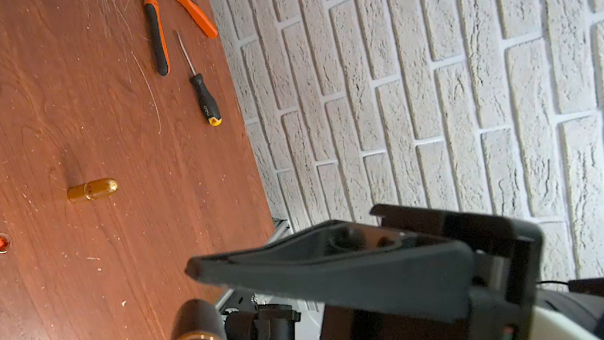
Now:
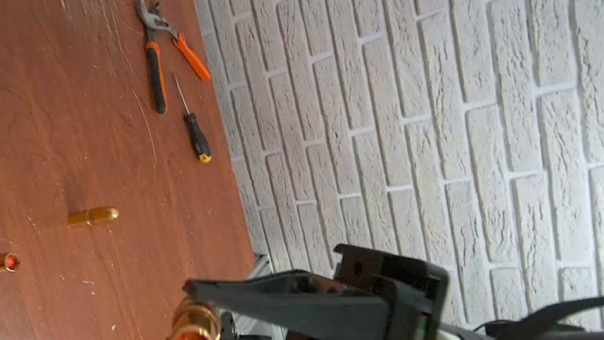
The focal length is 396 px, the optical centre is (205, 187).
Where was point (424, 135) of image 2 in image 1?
[456, 80]
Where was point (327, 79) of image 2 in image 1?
[345, 25]
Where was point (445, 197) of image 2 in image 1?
[481, 147]
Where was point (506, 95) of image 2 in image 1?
[553, 26]
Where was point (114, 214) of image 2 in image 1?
[112, 186]
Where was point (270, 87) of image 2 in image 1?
[283, 40]
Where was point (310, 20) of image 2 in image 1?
out of view
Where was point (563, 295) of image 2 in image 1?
out of view
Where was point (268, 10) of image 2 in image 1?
out of view
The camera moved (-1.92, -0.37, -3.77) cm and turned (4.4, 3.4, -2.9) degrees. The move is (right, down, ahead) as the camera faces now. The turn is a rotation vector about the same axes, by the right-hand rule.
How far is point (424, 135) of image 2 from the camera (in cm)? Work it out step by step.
In image 1: (456, 80)
Lens distortion: small, but non-square pixels can throw off triangulation
Depth ≈ 68.2 cm
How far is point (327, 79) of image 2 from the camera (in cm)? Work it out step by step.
In image 1: (345, 25)
Lens distortion: small, but non-square pixels can throw off triangulation
Depth ≈ 74.2 cm
